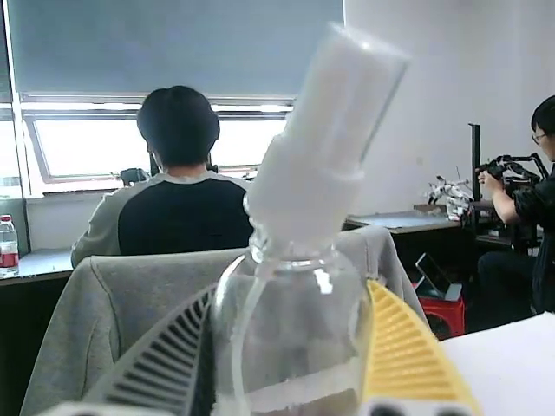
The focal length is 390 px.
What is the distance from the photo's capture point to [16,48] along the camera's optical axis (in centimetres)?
199.3

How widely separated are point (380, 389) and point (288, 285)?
3.0 cm

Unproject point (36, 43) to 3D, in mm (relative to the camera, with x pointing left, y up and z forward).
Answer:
(1251, 854, 2021)

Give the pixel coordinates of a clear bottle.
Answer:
[291,338]

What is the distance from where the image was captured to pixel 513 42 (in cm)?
293.0

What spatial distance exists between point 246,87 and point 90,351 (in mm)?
2116

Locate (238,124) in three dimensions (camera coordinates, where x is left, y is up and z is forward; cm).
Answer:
(26.1, 54.0, 249.3)

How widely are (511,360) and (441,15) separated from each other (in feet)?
9.485

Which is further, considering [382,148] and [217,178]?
[382,148]

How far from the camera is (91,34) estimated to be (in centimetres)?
210.1

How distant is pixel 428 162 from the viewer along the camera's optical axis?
115.12 inches

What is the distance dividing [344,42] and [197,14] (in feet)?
8.176

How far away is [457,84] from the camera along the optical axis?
114.38 inches

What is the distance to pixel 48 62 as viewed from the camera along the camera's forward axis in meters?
2.050

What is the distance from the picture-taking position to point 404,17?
2765mm

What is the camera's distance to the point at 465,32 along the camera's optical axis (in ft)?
9.454

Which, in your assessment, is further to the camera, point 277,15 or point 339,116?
point 277,15

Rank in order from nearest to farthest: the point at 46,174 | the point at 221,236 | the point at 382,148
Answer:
the point at 221,236 → the point at 46,174 → the point at 382,148
